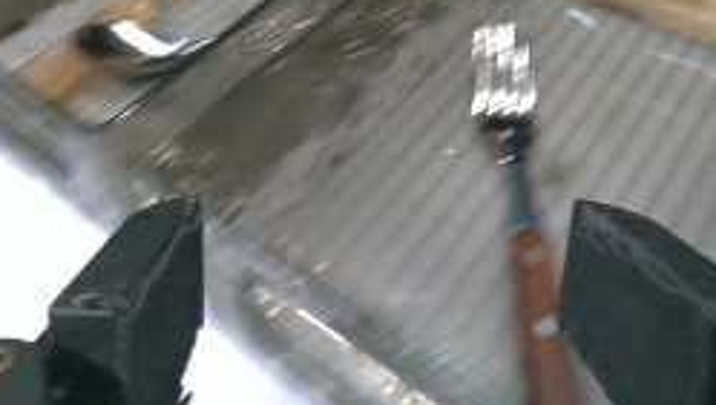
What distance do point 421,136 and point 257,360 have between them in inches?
4.67

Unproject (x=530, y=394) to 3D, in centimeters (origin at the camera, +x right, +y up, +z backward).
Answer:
(5.4, -6.1, -20.1)

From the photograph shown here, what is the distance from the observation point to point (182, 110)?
0.189 meters

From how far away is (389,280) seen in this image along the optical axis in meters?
0.231

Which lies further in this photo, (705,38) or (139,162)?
(705,38)

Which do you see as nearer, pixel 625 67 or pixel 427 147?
pixel 427 147

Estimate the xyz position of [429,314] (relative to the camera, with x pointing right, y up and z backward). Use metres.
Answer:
(0.025, -0.040, -0.223)

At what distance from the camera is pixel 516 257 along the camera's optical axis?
23.1 centimetres

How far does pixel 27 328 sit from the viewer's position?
8.60 inches

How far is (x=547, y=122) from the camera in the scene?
0.277 metres

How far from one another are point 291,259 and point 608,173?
13.3 centimetres

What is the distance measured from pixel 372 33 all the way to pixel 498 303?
11.2 centimetres

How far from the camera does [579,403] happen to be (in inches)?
7.69

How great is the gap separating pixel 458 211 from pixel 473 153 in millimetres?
30

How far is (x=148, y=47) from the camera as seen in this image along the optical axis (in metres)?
0.296

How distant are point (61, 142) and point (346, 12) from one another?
10.6 cm

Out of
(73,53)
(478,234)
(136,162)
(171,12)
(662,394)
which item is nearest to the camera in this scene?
(662,394)

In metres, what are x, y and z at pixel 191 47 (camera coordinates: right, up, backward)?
(-0.084, 0.078, -0.307)

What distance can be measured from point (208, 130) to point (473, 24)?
0.167m

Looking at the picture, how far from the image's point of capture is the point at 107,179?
19.4 centimetres

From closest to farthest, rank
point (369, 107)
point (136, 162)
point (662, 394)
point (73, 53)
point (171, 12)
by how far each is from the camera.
point (662, 394) → point (136, 162) → point (369, 107) → point (73, 53) → point (171, 12)

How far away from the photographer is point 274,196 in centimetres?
24.3

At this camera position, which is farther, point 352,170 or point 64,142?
point 352,170
